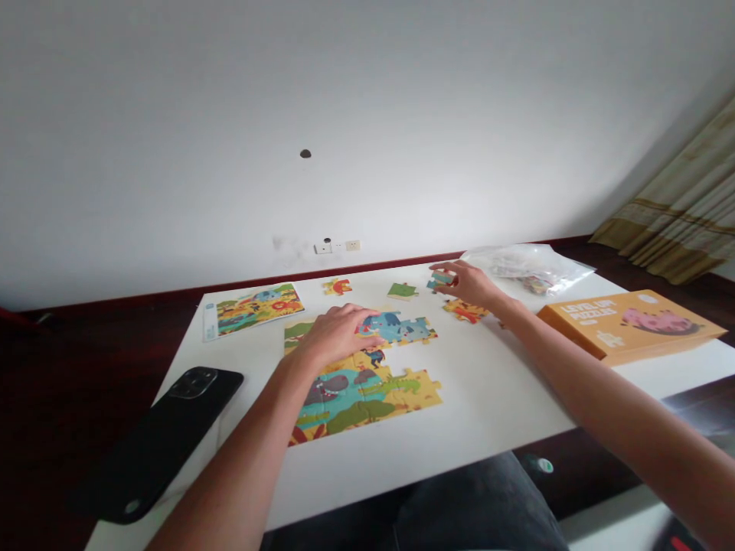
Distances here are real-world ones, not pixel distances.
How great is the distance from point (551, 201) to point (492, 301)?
69.40 inches

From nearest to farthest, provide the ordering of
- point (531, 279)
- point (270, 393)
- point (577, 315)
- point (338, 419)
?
point (270, 393), point (338, 419), point (577, 315), point (531, 279)

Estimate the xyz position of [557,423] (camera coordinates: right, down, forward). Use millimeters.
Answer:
(243, 250, 288)

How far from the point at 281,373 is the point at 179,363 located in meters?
0.23

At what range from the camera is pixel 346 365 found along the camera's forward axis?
0.37 m

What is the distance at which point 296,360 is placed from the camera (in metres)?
0.31

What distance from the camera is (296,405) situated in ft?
0.91

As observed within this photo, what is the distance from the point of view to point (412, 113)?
1157 mm

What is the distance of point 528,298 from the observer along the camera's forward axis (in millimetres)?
489

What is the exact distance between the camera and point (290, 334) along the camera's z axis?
43.9cm

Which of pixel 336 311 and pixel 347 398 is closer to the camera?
pixel 347 398

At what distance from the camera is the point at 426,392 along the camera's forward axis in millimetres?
332

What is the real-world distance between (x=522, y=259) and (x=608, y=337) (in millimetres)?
281

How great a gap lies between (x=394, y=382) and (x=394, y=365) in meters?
0.03

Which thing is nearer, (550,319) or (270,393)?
(270,393)

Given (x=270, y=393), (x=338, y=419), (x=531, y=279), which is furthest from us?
(x=531, y=279)

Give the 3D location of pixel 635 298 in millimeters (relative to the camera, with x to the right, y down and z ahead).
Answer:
(488, 56, 399)

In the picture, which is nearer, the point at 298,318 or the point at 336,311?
the point at 336,311

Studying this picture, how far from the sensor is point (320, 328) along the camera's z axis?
13.92 inches

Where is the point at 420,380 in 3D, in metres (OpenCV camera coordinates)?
(0.080, 0.207, 0.348)

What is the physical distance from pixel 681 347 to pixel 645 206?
206.8 cm

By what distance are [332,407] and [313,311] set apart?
0.22 m

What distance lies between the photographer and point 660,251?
145.2 cm
